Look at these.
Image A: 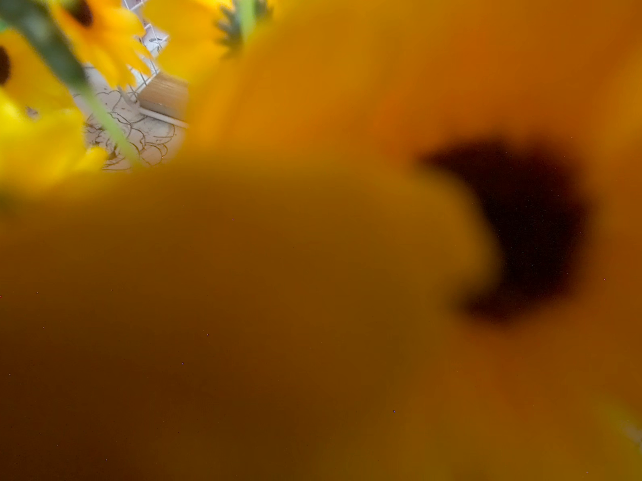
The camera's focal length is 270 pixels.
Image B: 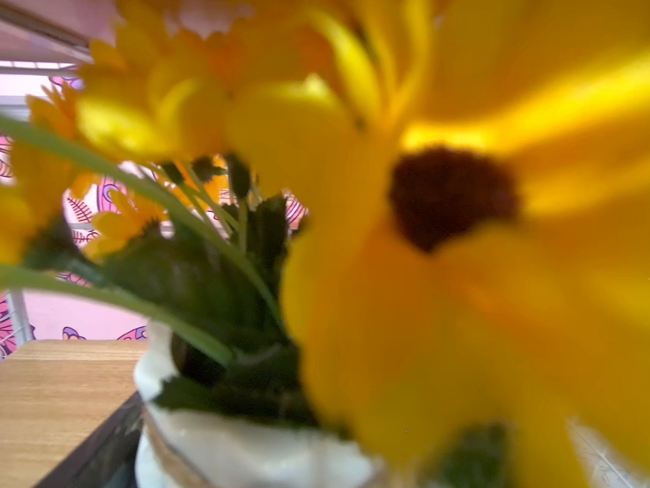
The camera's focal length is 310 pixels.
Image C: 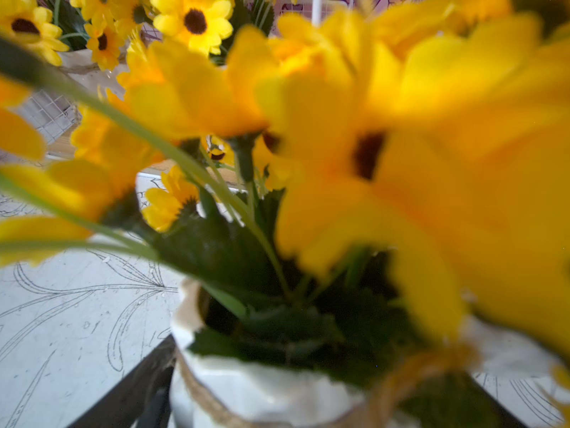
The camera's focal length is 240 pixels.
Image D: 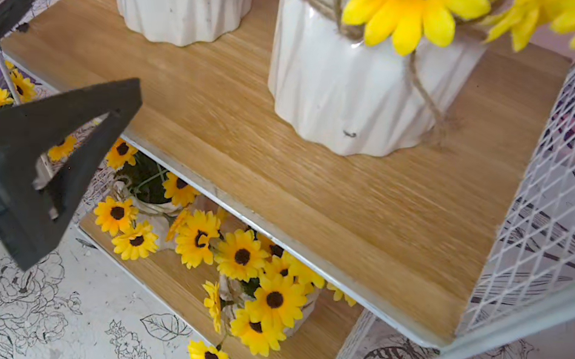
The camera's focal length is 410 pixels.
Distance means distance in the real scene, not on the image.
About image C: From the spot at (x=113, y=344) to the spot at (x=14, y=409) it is 5.6 cm.
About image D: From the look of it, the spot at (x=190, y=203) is 33.1 cm from the camera.
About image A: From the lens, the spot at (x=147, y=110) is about 19.7 cm away.
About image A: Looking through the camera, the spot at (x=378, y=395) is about 4.9 cm away.
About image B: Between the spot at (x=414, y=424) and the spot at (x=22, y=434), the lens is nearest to the spot at (x=414, y=424).
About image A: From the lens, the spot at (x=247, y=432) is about 4.3 cm away.
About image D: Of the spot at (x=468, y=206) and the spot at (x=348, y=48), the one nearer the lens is the spot at (x=348, y=48).
